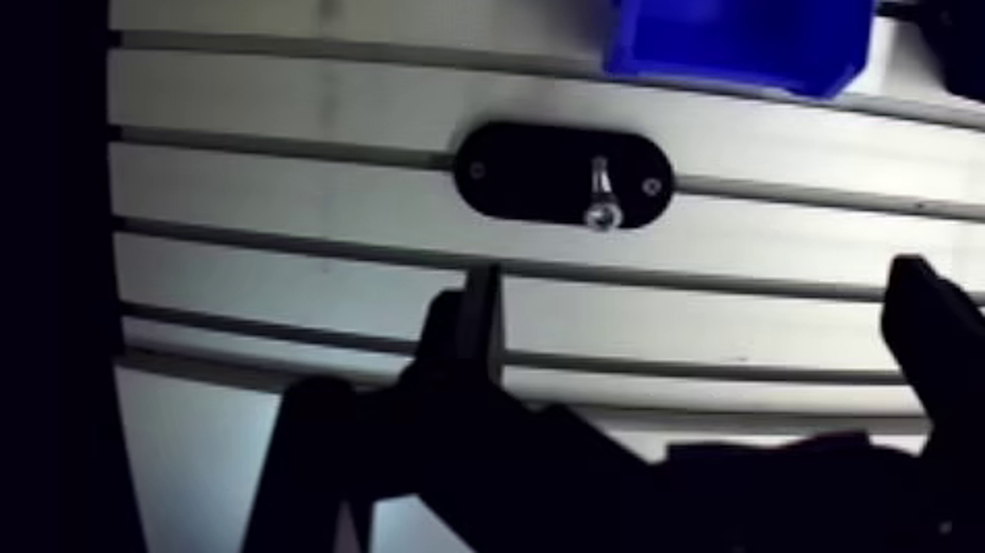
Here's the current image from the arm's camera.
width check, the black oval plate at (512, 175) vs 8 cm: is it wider nope
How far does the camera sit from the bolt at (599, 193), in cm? 34.2
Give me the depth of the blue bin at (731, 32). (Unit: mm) 363
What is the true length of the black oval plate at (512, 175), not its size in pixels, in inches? 4.2
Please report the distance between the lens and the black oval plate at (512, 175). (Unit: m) 0.372
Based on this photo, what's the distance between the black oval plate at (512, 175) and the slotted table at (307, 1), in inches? 5.1
